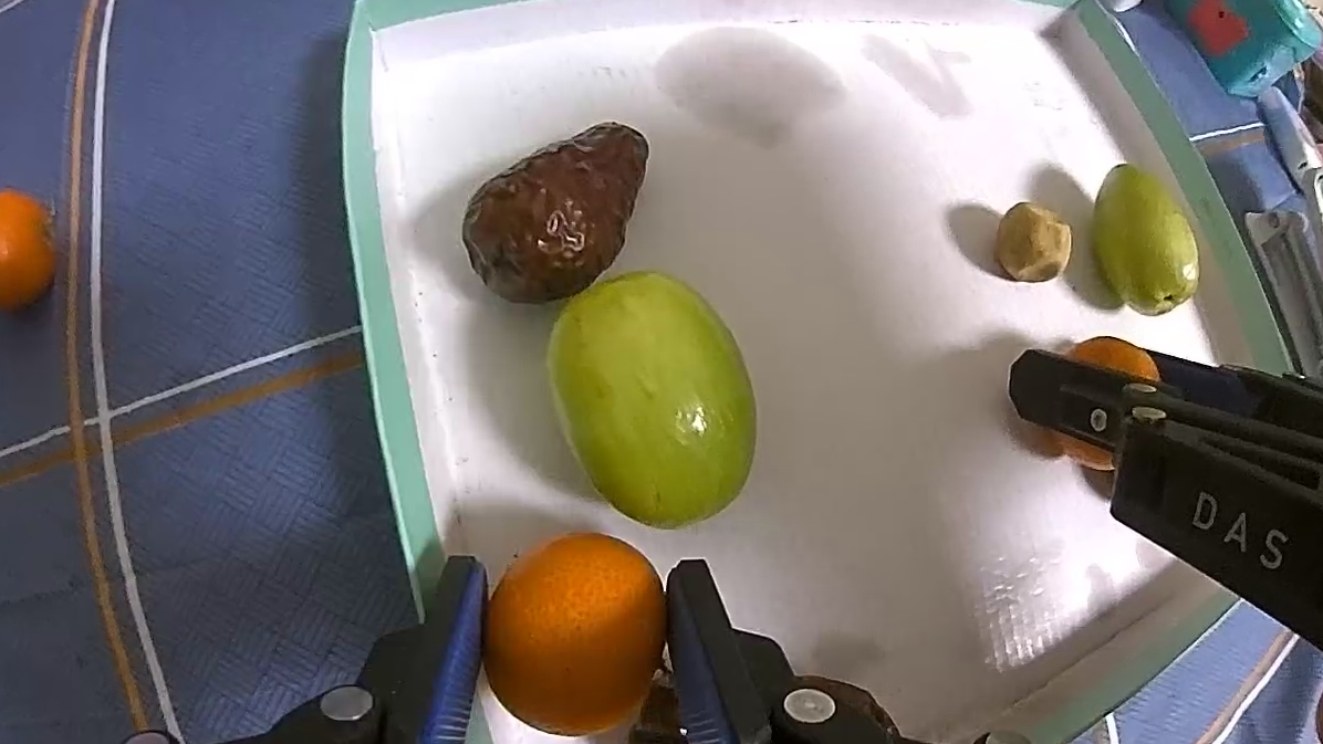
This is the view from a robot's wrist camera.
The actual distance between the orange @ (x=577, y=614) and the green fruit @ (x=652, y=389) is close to 1.6 in.
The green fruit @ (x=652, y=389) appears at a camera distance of 4.7 in.
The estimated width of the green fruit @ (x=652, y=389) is 1.4 in.
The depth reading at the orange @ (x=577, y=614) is 4.1 in.
